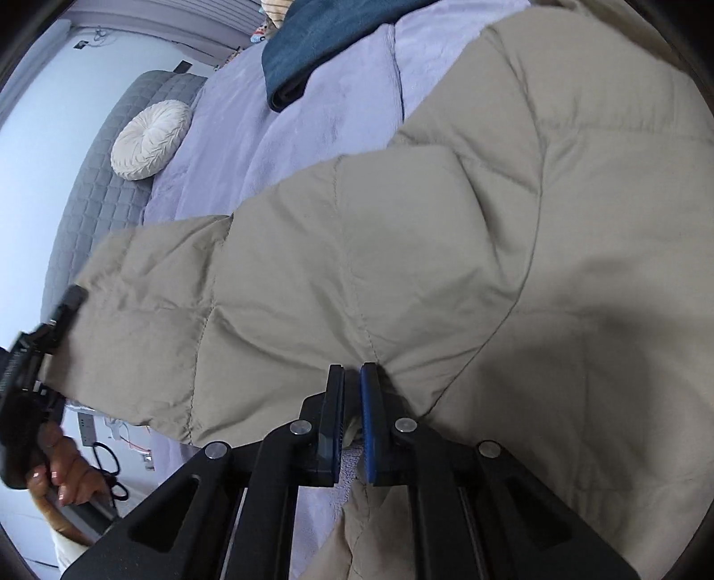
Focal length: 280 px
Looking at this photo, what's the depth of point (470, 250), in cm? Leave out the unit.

9.1

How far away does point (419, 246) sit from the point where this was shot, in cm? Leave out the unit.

10.5

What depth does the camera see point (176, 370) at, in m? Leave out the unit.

0.166

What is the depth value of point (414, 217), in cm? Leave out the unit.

10.9

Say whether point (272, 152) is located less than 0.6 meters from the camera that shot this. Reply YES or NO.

YES

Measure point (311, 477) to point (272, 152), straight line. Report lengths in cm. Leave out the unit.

29.0

